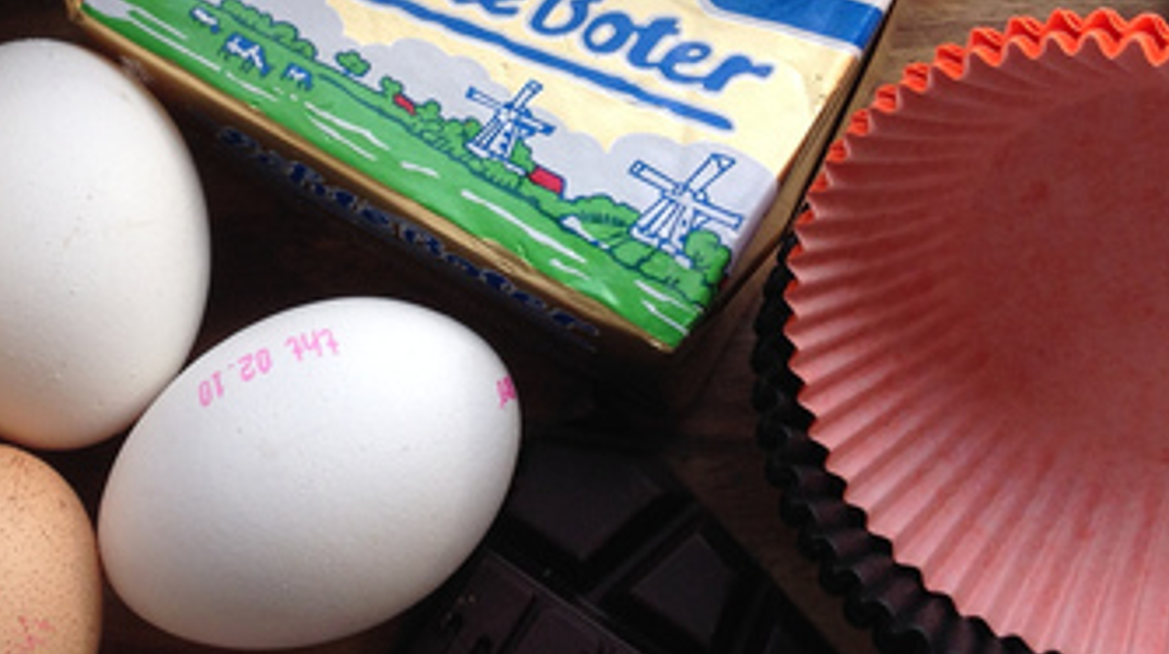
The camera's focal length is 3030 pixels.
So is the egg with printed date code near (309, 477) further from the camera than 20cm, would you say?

yes

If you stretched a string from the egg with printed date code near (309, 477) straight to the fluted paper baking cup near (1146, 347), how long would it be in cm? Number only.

11.0

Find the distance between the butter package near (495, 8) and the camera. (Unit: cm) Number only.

39.5

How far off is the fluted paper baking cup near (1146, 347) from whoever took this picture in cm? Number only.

39.0

